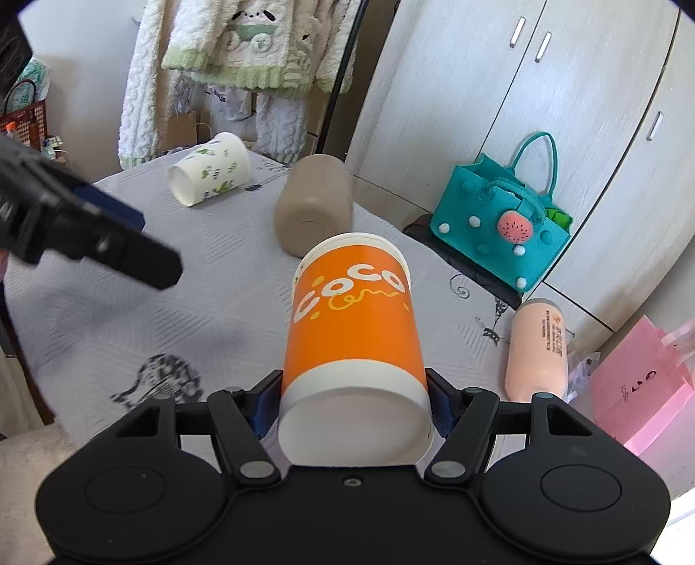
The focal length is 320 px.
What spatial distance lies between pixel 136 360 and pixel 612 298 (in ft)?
3.71

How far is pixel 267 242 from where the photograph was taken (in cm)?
31.4

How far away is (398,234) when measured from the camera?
0.40m

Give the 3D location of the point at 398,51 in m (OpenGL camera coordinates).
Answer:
(0.130, 0.674, -0.664)

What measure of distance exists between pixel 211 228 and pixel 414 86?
2.354 feet

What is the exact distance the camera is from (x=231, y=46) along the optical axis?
1.648ft

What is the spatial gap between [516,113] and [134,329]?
2.895ft

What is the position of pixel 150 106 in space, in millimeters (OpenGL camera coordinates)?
(-555, 548, -646)

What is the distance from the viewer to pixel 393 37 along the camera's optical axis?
642 mm

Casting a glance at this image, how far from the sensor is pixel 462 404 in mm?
94

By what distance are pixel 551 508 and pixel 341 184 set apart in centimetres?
30.4

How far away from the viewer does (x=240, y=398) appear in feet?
0.32

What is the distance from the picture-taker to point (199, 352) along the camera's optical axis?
21.3 centimetres

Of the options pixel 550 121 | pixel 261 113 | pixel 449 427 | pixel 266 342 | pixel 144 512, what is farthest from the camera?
pixel 261 113

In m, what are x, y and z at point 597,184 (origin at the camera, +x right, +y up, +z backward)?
(0.656, 0.314, -0.626)

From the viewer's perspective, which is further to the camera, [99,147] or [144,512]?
[99,147]

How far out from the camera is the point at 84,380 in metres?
0.16

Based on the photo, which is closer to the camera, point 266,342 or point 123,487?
point 123,487

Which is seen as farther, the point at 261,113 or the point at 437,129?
the point at 261,113

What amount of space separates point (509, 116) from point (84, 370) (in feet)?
3.04

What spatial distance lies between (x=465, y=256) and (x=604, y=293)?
51.4 cm

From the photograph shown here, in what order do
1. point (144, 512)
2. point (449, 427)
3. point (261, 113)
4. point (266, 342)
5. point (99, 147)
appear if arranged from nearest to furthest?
point (144, 512) < point (449, 427) < point (266, 342) < point (261, 113) < point (99, 147)

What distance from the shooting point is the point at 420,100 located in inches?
28.63
